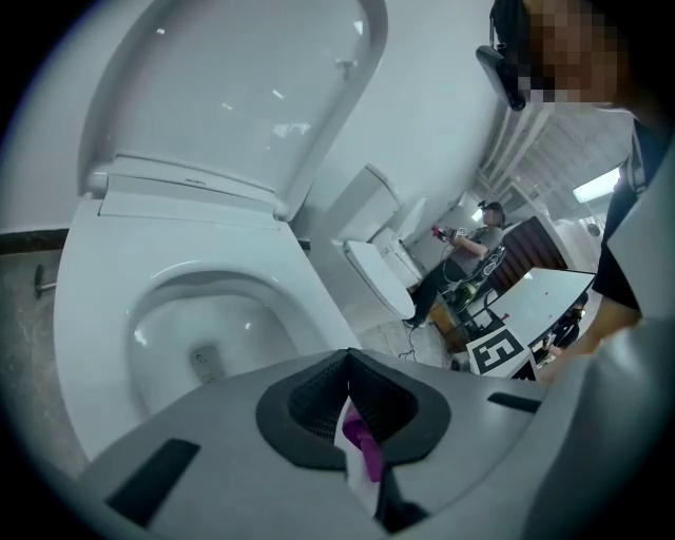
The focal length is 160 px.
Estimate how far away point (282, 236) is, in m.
0.323
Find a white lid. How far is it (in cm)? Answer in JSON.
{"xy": [364, 255], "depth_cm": 71.8}
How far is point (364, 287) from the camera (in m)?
0.637
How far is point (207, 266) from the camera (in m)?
0.177
